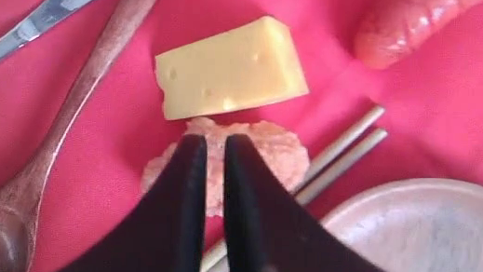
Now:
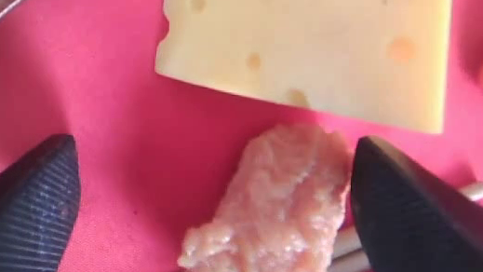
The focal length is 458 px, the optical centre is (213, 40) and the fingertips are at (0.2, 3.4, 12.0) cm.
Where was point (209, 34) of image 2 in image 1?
[183, 88]
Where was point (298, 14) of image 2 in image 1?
[218, 60]
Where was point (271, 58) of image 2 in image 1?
[215, 88]
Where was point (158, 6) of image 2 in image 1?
[155, 83]
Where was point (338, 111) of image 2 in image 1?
[255, 102]
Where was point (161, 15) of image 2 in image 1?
[158, 88]
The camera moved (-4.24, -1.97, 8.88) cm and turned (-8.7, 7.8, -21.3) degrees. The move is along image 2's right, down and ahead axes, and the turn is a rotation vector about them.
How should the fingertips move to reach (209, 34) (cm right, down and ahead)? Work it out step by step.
Match in image 1: (183, 88)
Lens distortion: small
Corrected for the turn = (183, 88) rotated by (8.7, -7.8, 21.3) degrees = (118, -6)
Shift in x = 118 - 209 = -91 px
Pixels from centre = 118 - 213 = -95 px
Depth = (focal length · move right - pixels from centre · move ahead) / shift = (458 · (-4.24) - (-95) · 8.88) / (-91) = (-1941.92 - (-843.6)) / (-91) = -1098.32 / (-91) = 12.1 cm
Right of the camera = (x - centre x) · depth / focal length = (209 - 213) · 12.1 / 458 = -0.1 cm
Down from the camera = (y - centre y) · depth / focal length = (34 - 40) · 12.1 / 458 = -0.2 cm
Offset = (right, down, depth) - fingertips = (-0.1, -0.2, 12.1) - (0.2, 3.4, 12.0) = (-0.3, -3.6, 0.1) cm
Would the fingertips close on that exact spot? no
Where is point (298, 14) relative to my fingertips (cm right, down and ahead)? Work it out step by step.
Match in image 1: (218, 60)
Lens distortion: small
Corrected for the turn = (218, 60) rotated by (8.7, -7.8, 21.3) degrees = (162, -20)
Shift in x = 162 - 298 = -136 px
Pixels from centre = 162 - 213 = -51 px
Depth = (focal length · move right - pixels from centre · move ahead) / shift = (458 · (-4.24) - (-51) · 8.88) / (-136) = (-1941.92 - (-452.88)) / (-136) = -1489.04 / (-136) = 10.9 cm
Right of the camera = (x - centre x) · depth / focal length = (298 - 213) · 10.9 / 458 = 2.0 cm
Down from the camera = (y - centre y) · depth / focal length = (14 - 40) · 10.9 / 458 = -0.6 cm
Offset = (right, down, depth) - fingertips = (2.0, -0.6, 10.9) - (0.2, 3.4, 12.0) = (1.8, -4.0, -1.1) cm
Would the fingertips close on that exact spot? no
